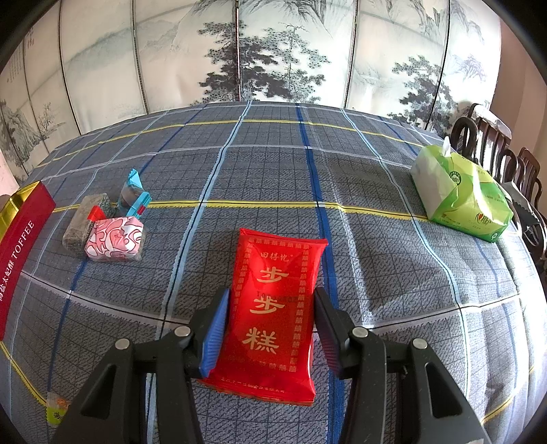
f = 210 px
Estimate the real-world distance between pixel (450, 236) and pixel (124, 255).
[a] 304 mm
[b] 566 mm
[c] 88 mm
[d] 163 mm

[a]

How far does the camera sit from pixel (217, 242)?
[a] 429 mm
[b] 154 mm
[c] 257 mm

[b]

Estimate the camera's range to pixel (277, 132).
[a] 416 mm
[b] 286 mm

[b]

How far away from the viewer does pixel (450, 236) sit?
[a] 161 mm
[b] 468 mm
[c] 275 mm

[a]

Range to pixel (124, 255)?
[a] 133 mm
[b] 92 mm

[a]

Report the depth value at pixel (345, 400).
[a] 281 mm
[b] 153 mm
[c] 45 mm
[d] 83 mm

[d]

